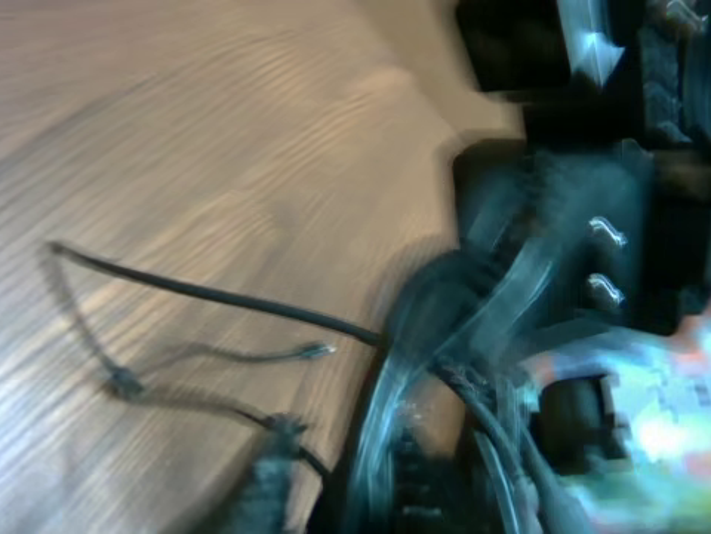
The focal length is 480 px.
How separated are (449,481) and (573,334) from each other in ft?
0.36

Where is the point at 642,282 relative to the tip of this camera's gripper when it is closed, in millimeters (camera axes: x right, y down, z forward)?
(103, -28, 74)

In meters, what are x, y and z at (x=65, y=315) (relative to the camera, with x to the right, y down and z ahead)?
(-0.188, 0.031, 0.308)

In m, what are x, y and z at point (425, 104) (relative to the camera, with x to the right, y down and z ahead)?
(0.126, -0.291, 0.865)

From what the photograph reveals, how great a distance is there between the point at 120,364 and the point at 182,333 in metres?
0.05

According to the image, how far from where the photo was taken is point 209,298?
15.31 inches

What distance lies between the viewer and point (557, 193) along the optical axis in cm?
15.6

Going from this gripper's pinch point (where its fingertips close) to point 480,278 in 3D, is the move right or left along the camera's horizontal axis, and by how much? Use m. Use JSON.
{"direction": "right", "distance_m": 0.039}

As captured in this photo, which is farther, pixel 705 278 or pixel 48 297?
pixel 48 297

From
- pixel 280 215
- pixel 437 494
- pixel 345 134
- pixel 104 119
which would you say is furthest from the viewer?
pixel 345 134

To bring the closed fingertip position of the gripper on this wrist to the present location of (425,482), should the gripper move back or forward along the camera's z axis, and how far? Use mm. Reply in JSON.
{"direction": "back", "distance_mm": 28}

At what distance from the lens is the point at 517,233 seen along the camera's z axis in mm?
152

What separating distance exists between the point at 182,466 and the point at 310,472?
0.11 metres

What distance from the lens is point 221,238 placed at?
42.3 cm

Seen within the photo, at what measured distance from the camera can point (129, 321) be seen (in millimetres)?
336

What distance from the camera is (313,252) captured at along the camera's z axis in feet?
1.63

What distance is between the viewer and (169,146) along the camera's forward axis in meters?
0.42

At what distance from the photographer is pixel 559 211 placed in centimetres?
15.0

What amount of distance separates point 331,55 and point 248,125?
0.843 feet

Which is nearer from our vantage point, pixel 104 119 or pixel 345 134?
pixel 104 119

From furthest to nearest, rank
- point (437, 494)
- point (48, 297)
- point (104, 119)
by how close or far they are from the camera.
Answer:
point (104, 119), point (48, 297), point (437, 494)

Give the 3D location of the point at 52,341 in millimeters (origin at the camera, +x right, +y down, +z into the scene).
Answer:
(-190, 47, 296)

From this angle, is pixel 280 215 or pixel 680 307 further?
pixel 280 215

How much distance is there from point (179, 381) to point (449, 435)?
30.8 centimetres

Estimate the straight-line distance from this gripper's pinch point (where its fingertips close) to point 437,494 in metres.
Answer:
0.03

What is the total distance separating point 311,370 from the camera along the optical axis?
17.00 inches

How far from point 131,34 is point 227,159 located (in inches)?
5.69
